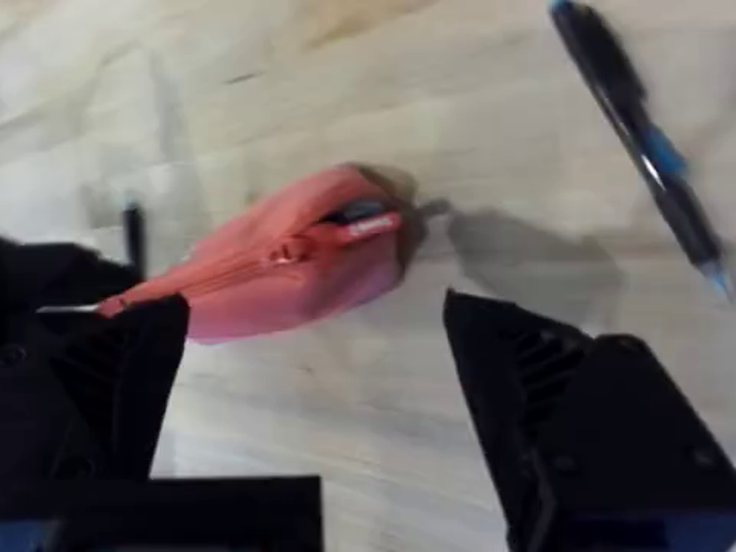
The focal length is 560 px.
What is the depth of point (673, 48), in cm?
23.1
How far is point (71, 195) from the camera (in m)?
0.59
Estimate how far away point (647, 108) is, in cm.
24.1
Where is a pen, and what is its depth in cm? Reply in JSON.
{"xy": [594, 48], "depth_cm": 24.2}
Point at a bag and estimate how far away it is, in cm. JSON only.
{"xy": [298, 259], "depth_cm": 27.8}
